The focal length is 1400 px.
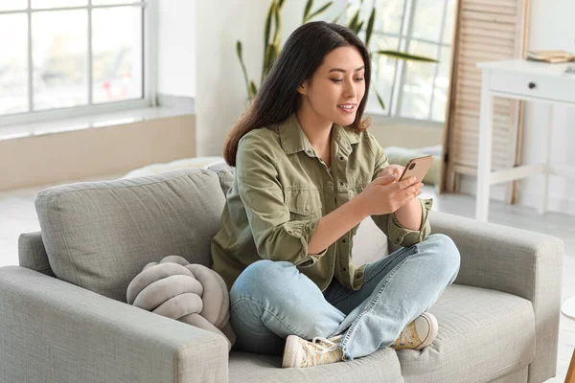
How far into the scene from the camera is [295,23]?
8.86m

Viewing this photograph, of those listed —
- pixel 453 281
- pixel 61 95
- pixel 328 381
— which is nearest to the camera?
pixel 328 381

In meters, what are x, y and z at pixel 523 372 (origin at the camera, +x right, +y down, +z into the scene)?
(0.64, 0.49, 3.79)

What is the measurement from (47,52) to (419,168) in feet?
16.1

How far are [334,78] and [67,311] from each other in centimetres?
90

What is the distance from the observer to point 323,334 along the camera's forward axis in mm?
3108

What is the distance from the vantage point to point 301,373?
9.59ft

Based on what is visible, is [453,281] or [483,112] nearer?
[453,281]

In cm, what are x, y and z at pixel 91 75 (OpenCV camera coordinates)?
(-114, -68, 817)

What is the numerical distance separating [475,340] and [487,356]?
0.09 m

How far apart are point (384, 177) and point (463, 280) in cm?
82

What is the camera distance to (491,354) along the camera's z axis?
3.50 metres

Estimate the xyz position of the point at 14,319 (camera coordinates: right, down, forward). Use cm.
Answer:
(-59, 28, 306)

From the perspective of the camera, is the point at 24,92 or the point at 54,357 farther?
the point at 24,92

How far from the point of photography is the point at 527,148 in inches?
297

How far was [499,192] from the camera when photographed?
25.5 ft

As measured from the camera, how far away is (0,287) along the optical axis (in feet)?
10.1

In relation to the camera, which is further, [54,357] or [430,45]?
[430,45]

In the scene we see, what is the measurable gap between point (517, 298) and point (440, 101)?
4654mm

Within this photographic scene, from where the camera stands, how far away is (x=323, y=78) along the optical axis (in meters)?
3.34

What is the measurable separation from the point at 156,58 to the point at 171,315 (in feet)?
18.6

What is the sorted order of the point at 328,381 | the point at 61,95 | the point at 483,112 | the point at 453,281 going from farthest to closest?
the point at 61,95
the point at 483,112
the point at 453,281
the point at 328,381

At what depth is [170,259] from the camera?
3.28 m
